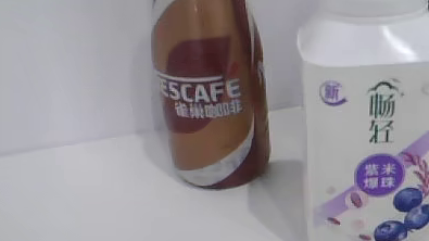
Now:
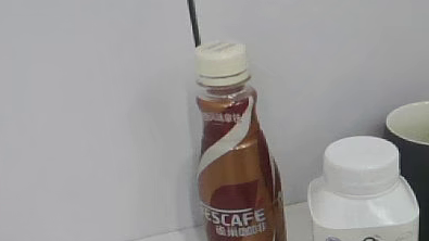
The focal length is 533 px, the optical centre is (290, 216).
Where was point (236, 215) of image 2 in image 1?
[201, 86]
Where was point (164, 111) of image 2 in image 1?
out of view
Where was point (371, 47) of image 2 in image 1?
out of view
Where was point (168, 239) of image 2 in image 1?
[123, 142]
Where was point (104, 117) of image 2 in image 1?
out of view
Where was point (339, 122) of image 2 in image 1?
hidden
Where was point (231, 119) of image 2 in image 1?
out of view
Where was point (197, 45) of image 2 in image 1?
out of view
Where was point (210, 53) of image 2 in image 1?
out of view
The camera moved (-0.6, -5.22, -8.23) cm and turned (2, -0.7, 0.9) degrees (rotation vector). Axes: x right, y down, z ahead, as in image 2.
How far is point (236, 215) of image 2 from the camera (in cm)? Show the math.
Same point in image 1: (201, 86)
Lens distortion: small
Corrected for the turn = (201, 86) rotated by (-2, 0.7, -0.9) degrees = (206, 107)
Disparity in y = 107 - 215 = -108 px
Pixels from centre = 107 - 216 = -109 px
Depth = (focal length * move down - pixels from centre * move ahead) / disparity = (533 * (-5.22) - (-109) * (-8.23)) / (-108) = (-2782.26 - 897.07) / (-108) = -3679.33 / (-108) = 34.1 cm
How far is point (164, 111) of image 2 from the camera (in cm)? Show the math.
Same point in image 1: out of view, so can't triangulate
Estimated depth ~ 38.9 cm
